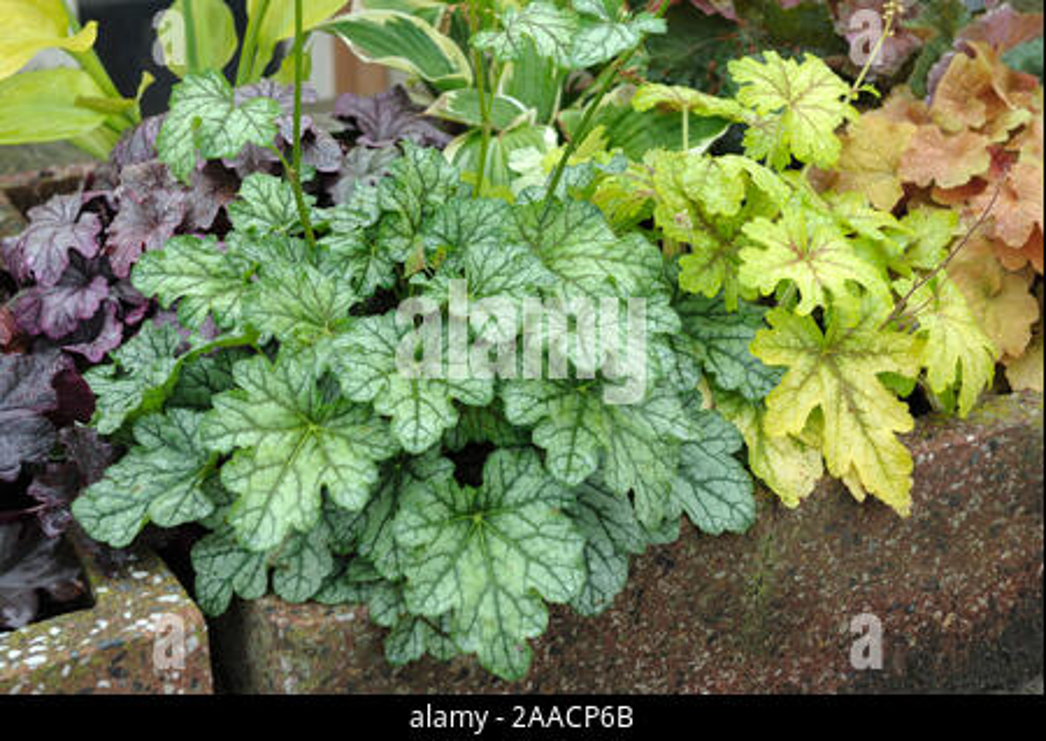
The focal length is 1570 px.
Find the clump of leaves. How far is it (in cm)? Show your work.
Position in the image: (396, 435)
Edge pixels: (112, 356), (740, 463)
Apparent span = sqrt((740 - 112)^2 + (463 - 356)^2) = 637 px
True span: about 31.0 cm
Distance from the camera = focal length * true span / apparent span = 1570 * 31.0 / 637 = 76.4 cm
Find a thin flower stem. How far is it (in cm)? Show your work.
Position in the image: (951, 254)
Edge pixels: (886, 326), (1007, 168)
Apparent span = sqrt((1007 - 886)^2 + (326 - 168)^2) = 199 px
True span: about 11.1 cm
Distance from the camera = focal length * true span / apparent span = 1570 * 11.1 / 199 = 87.6 cm
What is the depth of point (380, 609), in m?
0.74
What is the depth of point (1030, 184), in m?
0.90
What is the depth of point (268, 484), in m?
0.72
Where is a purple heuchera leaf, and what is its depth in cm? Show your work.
Position in the image: (389, 119)
Edge pixels: (335, 105), (452, 138)
Apparent span = sqrt((452 - 335)^2 + (138 - 105)^2) = 122 px
True span: about 7.8 cm
Distance from the camera = focal length * true span / apparent span = 1570 * 7.8 / 122 = 100.4 cm
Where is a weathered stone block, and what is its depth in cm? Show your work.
Position in the image: (758, 598)
Edge pixels: (235, 688), (1037, 549)
Apparent span = sqrt((1037 - 235)^2 + (688 - 549)^2) = 814 px
True span: about 45.1 cm
Distance from the camera = focal length * true span / apparent span = 1570 * 45.1 / 814 = 87.0 cm
